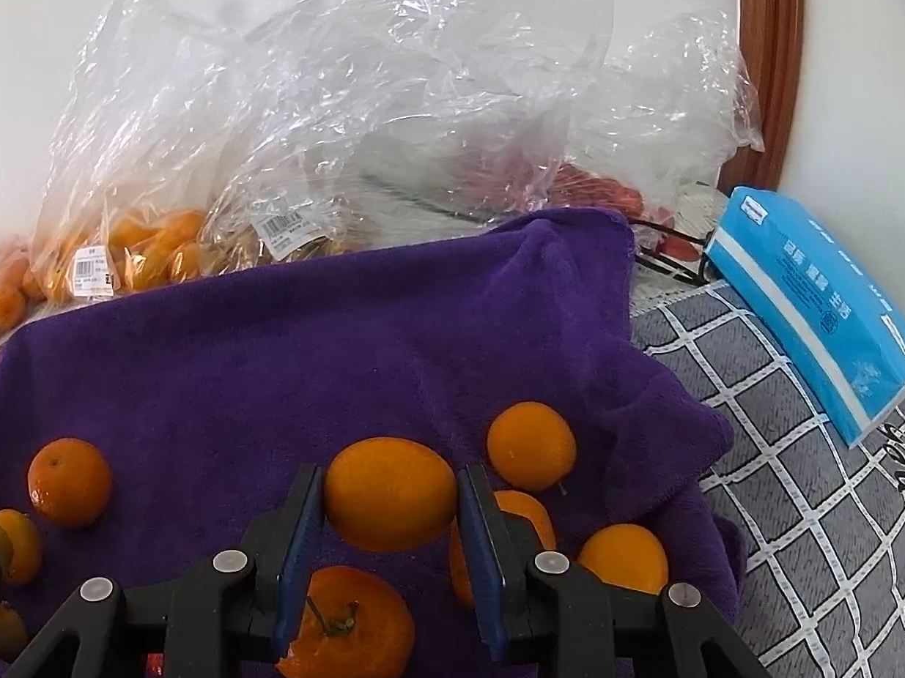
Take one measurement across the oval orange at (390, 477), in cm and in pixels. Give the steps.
Physical span ≈ 3.0 cm
Opposite edges: (390, 437), (390, 551)
Span in pixels = 551 − 437 = 114 px
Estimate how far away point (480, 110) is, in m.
0.202
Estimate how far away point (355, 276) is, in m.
0.229
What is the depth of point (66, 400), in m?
0.214
